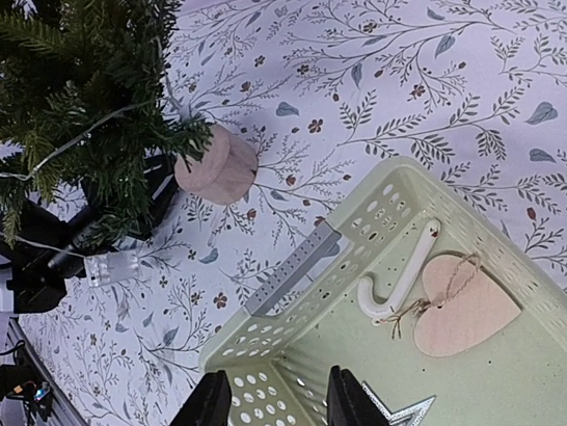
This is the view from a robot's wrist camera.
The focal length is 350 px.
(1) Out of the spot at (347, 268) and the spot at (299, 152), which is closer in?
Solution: the spot at (347, 268)
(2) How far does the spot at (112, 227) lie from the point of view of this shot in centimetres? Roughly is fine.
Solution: around 34 centimetres
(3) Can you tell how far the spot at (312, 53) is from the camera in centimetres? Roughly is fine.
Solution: around 38 centimetres
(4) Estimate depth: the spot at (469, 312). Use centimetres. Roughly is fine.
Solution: around 22 centimetres
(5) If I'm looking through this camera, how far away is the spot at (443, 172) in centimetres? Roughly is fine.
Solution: around 27 centimetres
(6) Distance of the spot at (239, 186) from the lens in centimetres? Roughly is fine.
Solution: around 36 centimetres
